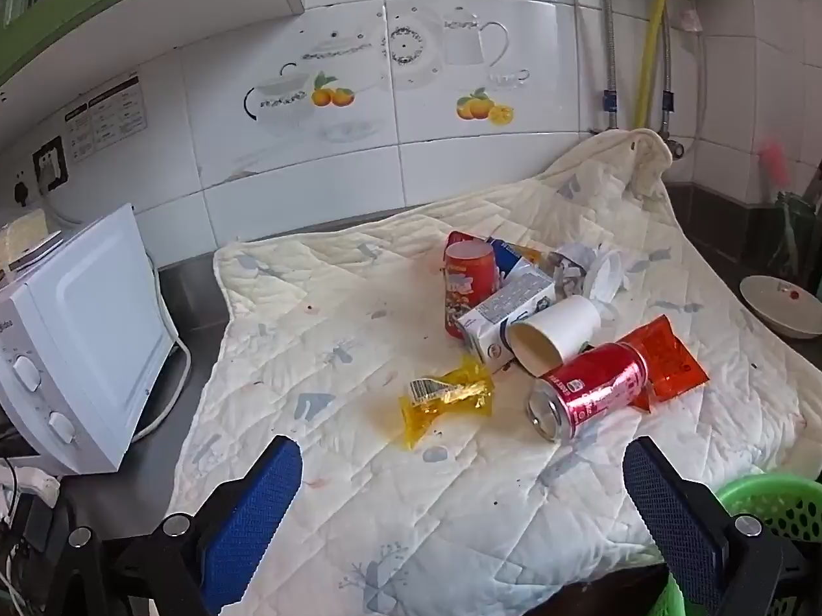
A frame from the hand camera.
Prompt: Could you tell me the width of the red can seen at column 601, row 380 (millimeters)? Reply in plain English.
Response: The real width of the red can seen at column 601, row 380 is roughly 56 millimeters.

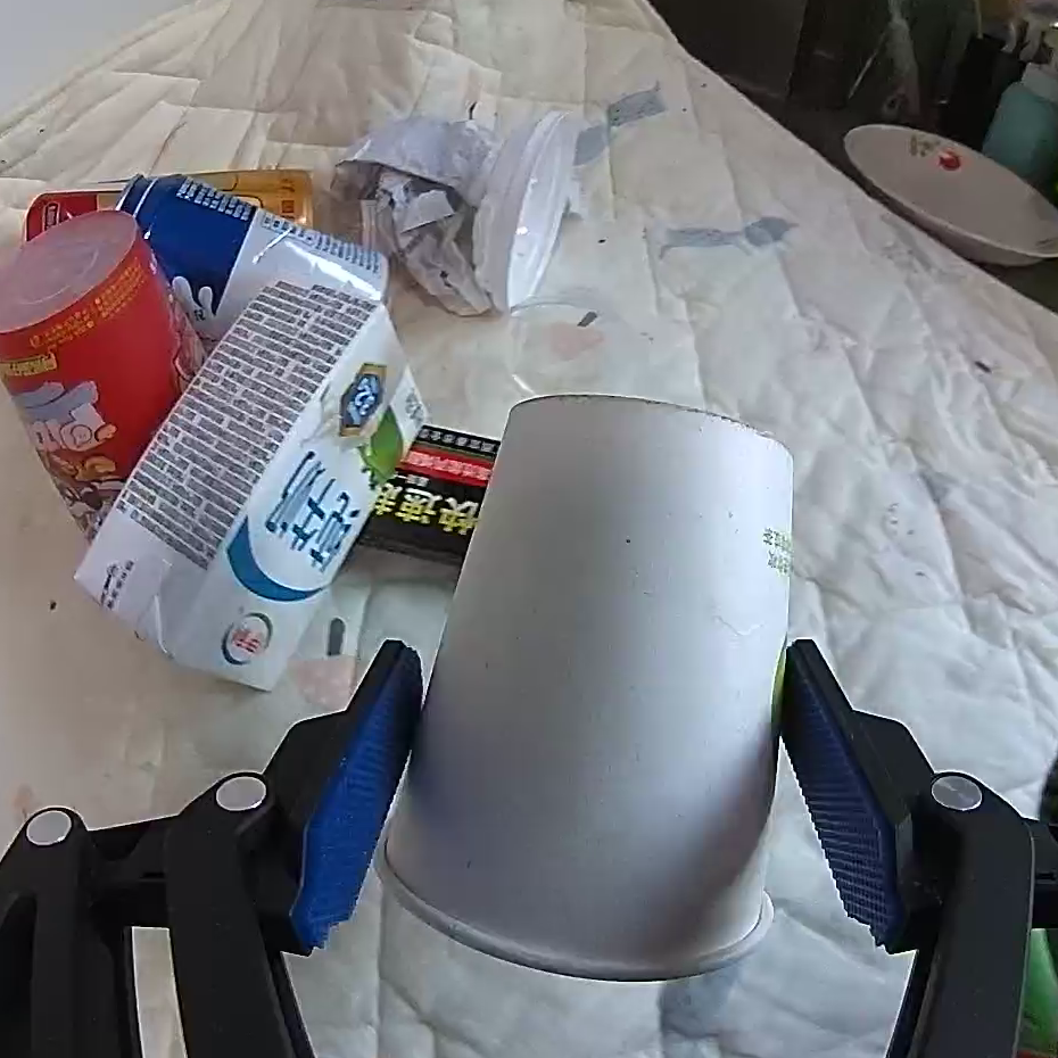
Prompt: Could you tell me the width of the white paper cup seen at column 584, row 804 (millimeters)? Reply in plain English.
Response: The real width of the white paper cup seen at column 584, row 804 is roughly 54 millimeters.

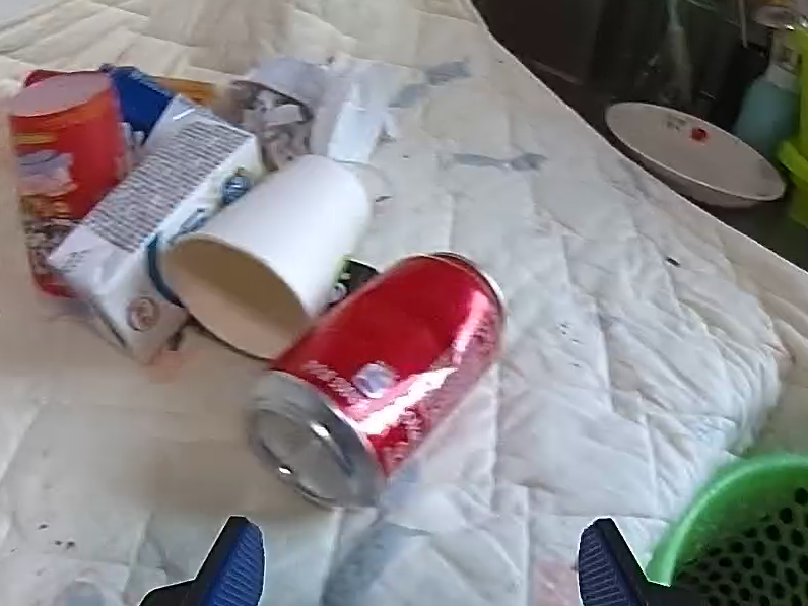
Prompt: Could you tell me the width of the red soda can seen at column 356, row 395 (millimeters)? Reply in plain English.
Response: The real width of the red soda can seen at column 356, row 395 is roughly 60 millimeters.

